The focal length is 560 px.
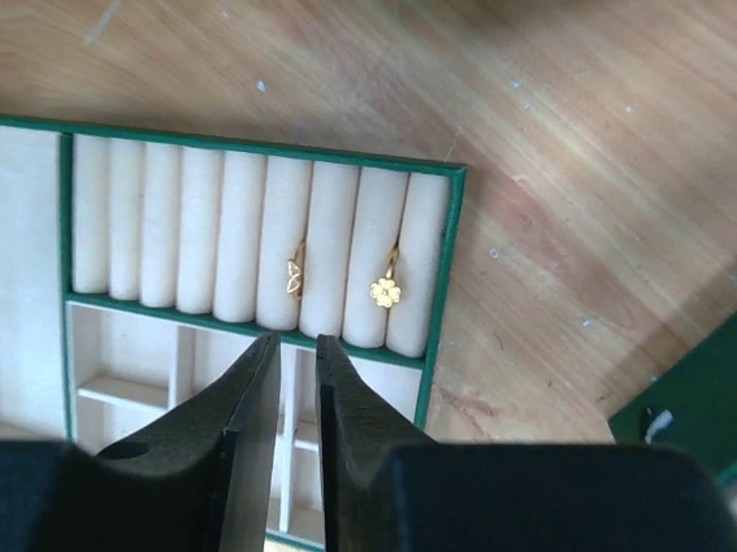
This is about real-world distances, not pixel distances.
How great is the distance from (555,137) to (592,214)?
0.029 m

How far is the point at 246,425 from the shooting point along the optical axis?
0.085 m

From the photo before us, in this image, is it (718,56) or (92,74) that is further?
(92,74)

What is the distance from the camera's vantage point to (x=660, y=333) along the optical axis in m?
0.197

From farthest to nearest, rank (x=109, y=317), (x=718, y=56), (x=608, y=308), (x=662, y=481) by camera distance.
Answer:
1. (x=109, y=317)
2. (x=608, y=308)
3. (x=718, y=56)
4. (x=662, y=481)

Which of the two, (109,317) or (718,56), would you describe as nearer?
(718,56)

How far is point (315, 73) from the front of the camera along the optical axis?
0.651ft

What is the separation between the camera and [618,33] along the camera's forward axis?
179mm

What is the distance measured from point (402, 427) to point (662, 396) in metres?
0.141

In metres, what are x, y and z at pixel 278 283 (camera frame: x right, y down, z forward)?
(-0.033, 0.003, 0.199)

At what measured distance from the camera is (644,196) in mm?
188

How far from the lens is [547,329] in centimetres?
20.4

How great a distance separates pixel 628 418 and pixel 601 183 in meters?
0.081

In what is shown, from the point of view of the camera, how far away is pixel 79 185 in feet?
0.673

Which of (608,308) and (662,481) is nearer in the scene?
(662,481)

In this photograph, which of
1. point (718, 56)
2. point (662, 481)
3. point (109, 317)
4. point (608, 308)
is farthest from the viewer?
point (109, 317)

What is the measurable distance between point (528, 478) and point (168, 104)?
0.214m

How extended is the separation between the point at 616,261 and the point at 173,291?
0.159 metres

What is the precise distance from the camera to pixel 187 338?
0.220m

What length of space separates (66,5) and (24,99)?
44 millimetres

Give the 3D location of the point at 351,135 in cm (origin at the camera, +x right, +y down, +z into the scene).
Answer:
(-0.7, -5.0, 20.1)

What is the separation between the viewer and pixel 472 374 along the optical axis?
0.701 ft

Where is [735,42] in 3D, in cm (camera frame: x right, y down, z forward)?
(10.7, -6.9, 17.4)
